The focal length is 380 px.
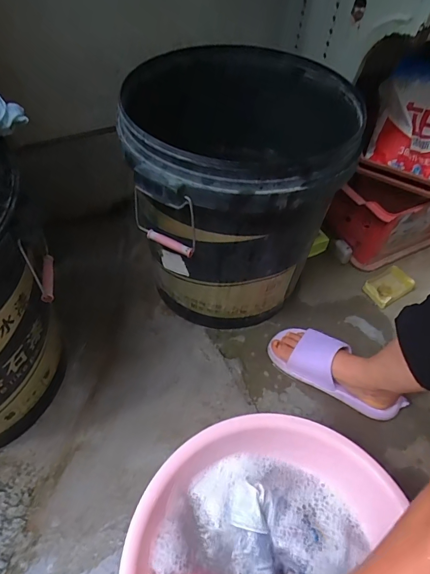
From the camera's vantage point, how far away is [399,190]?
78.4 cm

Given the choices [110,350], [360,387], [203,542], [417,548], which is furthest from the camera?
[110,350]

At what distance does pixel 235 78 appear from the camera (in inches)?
27.63

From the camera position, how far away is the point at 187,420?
663 mm

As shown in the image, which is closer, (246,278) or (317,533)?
(317,533)

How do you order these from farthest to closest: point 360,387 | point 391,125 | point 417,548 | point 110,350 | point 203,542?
point 391,125, point 110,350, point 360,387, point 203,542, point 417,548

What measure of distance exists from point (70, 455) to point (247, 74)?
729 mm

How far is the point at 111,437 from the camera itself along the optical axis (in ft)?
2.145

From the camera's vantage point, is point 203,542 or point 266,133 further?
point 266,133

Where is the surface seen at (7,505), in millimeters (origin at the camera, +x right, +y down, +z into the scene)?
(-318, 334, 583)

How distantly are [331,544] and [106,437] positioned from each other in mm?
384

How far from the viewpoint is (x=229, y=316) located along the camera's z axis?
740 millimetres

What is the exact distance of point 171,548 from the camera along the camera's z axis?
1.615 feet

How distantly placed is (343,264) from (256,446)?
0.500 metres

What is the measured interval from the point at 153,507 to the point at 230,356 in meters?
0.321

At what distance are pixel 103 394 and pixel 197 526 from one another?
0.968 ft

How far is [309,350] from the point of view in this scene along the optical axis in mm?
700

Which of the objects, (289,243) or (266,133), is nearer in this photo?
(289,243)

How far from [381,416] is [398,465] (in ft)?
0.259

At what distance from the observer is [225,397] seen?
68.6 cm

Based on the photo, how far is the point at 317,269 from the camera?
888mm

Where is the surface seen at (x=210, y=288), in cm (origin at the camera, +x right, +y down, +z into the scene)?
(-0.8, 0.3, 67.1)

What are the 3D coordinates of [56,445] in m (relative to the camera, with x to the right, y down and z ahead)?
(-0.268, 0.269, 0.644)
